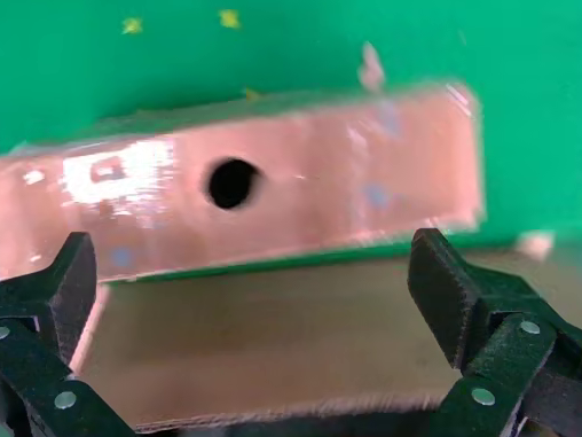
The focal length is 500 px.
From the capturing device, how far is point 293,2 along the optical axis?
15.06 inches

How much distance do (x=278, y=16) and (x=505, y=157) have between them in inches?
8.66

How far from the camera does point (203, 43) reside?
1.248 feet

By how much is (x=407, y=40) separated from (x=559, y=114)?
14.2 cm

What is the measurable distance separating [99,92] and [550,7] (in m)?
0.36

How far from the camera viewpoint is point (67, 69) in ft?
1.22

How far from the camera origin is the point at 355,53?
15.74 inches

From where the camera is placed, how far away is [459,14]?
0.40 m

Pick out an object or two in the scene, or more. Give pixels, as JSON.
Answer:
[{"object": "box", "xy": [237, 194]}]

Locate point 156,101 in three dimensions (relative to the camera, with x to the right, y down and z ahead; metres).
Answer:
(-0.108, -0.093, 0.387)

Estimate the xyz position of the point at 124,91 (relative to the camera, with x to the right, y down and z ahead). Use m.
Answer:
(-0.132, -0.101, 0.382)

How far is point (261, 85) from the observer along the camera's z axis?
1.298 feet

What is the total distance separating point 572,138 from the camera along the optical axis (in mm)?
442

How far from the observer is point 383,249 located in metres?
0.45

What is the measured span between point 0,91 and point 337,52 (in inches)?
10.55
